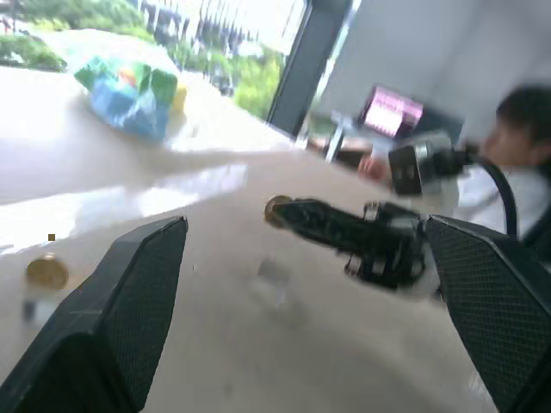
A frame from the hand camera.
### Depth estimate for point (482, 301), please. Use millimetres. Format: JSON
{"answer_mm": 72}

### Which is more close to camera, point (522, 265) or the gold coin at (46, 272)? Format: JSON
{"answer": "point (522, 265)"}

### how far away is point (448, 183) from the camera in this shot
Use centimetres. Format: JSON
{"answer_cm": 24}

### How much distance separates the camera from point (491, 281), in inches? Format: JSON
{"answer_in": 3}

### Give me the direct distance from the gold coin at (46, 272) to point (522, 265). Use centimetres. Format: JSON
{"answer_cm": 19}

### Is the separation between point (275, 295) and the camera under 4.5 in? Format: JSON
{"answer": false}

